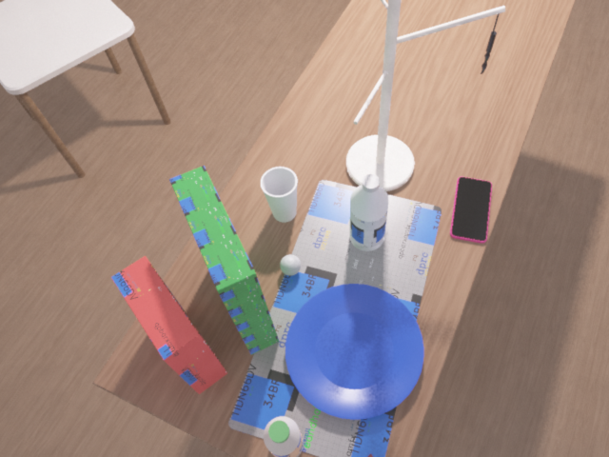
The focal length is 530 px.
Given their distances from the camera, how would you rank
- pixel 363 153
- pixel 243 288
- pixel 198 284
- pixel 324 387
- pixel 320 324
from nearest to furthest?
pixel 243 288 → pixel 324 387 → pixel 320 324 → pixel 198 284 → pixel 363 153

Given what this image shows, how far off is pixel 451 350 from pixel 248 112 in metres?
1.201

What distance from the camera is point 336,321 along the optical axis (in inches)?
38.43

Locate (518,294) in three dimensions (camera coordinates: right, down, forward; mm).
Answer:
(689, 214, 1680)

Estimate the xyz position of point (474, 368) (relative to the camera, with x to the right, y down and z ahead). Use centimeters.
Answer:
(51.1, 42.2, 157.3)

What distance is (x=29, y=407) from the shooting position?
1.617 metres

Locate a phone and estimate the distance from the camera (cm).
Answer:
[471, 209], 107.2 cm

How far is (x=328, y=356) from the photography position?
0.944 metres

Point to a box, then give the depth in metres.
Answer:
(225, 258), 0.735 metres

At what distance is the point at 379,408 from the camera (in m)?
0.881

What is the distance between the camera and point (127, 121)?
7.093ft

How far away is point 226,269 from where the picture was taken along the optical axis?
726 millimetres

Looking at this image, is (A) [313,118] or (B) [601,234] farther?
(B) [601,234]

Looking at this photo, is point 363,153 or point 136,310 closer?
point 136,310

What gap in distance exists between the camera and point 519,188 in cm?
188.2

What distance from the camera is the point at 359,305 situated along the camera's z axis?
0.984 m

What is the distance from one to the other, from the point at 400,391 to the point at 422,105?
2.194 ft

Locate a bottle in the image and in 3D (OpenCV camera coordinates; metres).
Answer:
(283, 437), at (-0.031, 0.302, 0.771)

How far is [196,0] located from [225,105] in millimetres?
686

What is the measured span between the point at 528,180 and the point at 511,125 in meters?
0.792
